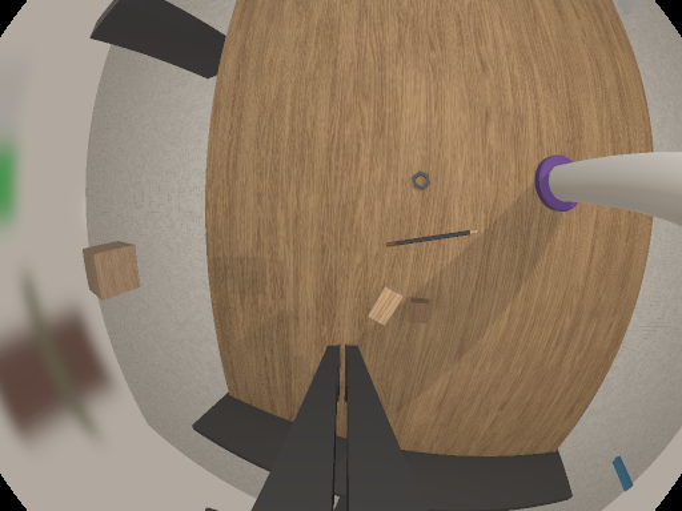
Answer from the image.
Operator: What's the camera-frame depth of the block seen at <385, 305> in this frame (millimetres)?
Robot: 400 mm
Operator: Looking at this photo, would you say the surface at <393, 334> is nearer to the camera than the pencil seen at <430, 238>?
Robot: no
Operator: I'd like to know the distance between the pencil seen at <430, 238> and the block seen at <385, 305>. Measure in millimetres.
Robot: 129 mm
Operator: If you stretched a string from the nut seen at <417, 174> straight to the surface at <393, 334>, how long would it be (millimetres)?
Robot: 272 mm
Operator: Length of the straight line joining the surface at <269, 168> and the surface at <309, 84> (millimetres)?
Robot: 174 mm
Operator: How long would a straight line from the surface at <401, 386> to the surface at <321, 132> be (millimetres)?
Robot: 496 mm
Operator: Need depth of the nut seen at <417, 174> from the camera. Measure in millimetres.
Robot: 349 mm
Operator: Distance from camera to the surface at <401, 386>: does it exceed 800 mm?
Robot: no
